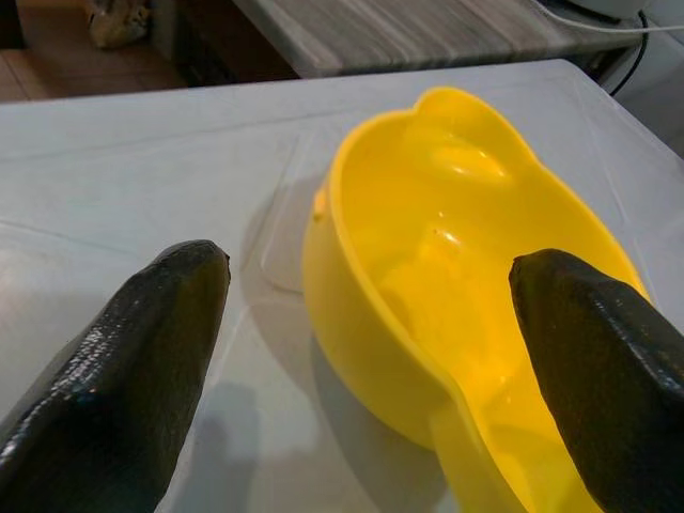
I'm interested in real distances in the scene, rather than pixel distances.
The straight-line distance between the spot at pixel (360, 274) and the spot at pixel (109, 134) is 121 millimeters.
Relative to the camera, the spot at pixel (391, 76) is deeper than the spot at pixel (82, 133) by 118 millimeters.
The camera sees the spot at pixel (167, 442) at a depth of 69 millimeters.
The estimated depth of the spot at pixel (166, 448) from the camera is 69 millimeters.
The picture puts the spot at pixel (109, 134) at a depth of 159 millimeters.
